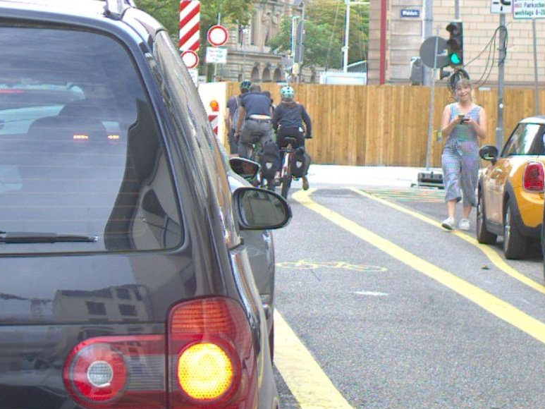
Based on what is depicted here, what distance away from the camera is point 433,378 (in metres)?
13.4

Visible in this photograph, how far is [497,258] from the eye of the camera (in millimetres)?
23968

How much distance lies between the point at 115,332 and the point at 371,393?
7930 millimetres

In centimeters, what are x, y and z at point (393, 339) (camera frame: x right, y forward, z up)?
(77, 1543, -85)

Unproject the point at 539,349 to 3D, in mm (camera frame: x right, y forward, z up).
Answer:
(1660, 15265, -897)

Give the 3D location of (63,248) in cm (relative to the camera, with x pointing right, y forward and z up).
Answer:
(-48, 556, -10)

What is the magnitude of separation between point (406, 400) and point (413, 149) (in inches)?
1867

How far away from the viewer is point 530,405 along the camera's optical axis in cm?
1236

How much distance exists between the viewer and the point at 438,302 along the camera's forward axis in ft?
60.3

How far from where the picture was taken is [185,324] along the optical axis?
4.81 meters

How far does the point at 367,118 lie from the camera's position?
5970cm

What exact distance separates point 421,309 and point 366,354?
3.35 meters

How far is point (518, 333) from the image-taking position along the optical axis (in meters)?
16.2

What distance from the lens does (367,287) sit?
19.4 m

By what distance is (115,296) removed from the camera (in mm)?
4704

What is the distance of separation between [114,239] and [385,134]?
180ft
